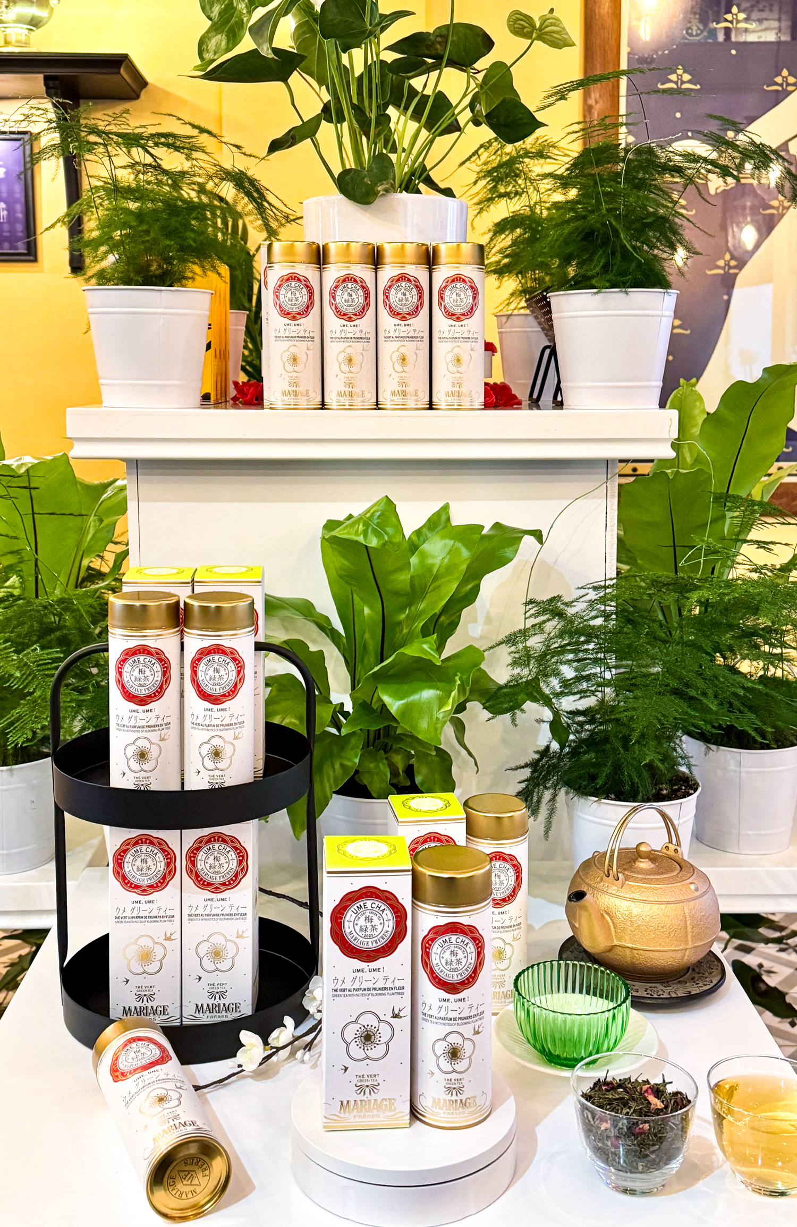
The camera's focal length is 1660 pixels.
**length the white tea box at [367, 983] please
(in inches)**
7.5 inches

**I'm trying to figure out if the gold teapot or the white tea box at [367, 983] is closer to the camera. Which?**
the white tea box

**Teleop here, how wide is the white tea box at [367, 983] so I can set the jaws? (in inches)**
2.1 inches

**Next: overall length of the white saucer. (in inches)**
4.7 inches

